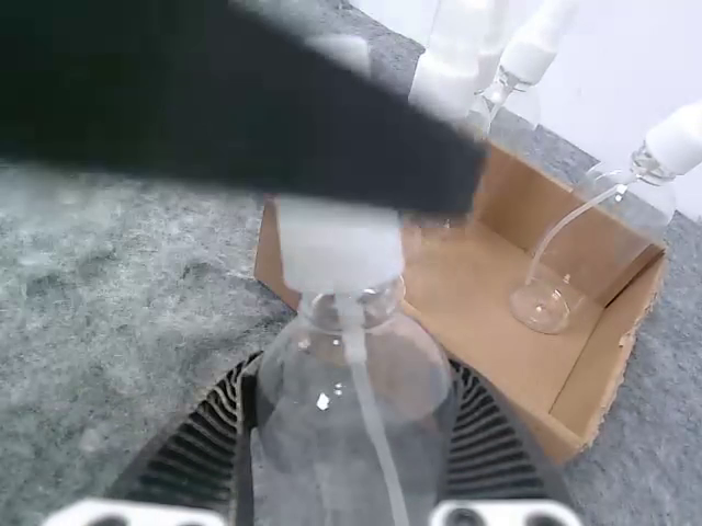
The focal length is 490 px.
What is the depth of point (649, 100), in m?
0.40
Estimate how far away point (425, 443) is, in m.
0.11
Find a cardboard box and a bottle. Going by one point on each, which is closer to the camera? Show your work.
Cardboard box: pixel (559, 380), depth ≈ 25.7 cm
Bottle: pixel (354, 400), depth ≈ 10.4 cm
Compare the depths: 10.4 < 25.7
Closer to the camera: bottle
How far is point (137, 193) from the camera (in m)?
0.27
